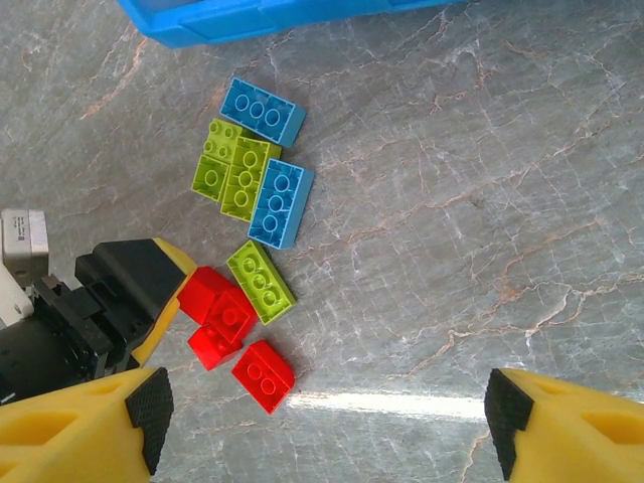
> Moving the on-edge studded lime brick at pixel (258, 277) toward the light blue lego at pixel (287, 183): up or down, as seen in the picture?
Up.
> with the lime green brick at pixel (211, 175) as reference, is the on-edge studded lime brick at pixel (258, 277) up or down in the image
Down.
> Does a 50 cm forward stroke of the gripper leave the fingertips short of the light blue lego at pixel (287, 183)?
No.
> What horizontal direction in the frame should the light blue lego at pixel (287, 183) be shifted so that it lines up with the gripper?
Right.
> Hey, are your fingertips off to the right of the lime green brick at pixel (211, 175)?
Yes.
